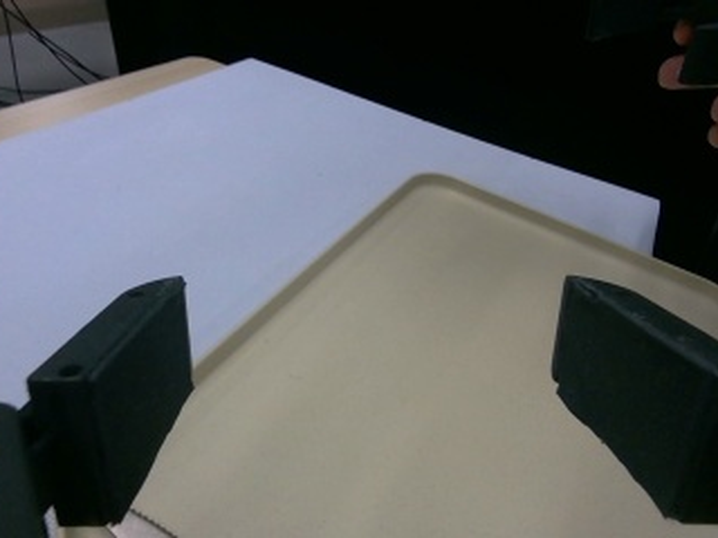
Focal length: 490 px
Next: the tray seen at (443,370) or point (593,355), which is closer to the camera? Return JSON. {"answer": "point (593,355)"}
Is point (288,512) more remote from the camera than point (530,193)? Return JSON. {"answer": false}
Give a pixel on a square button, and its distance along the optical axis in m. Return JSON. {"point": null, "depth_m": null}
